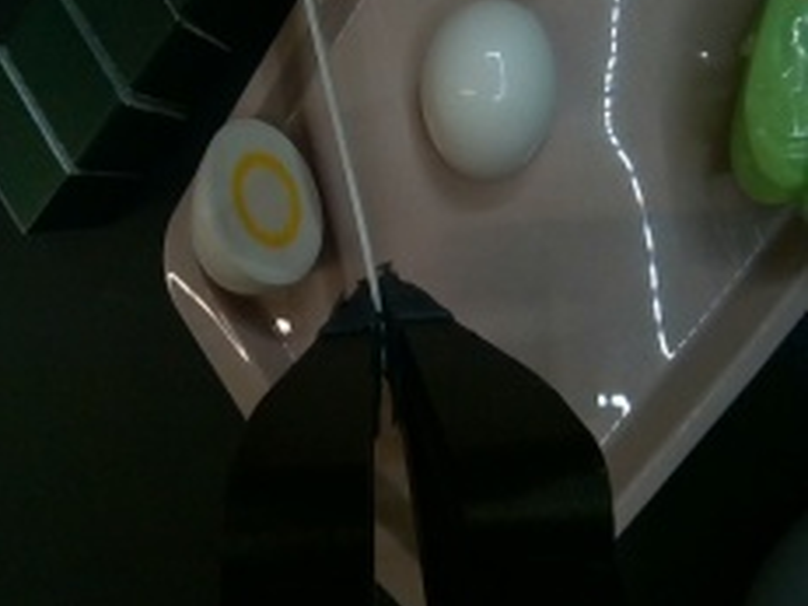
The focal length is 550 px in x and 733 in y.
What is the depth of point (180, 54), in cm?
16.3
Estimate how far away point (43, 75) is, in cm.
16.1
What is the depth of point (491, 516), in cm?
7.1
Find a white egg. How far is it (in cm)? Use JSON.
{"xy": [487, 71], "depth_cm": 15.2}
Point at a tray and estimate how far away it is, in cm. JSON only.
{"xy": [627, 267], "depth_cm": 17.0}
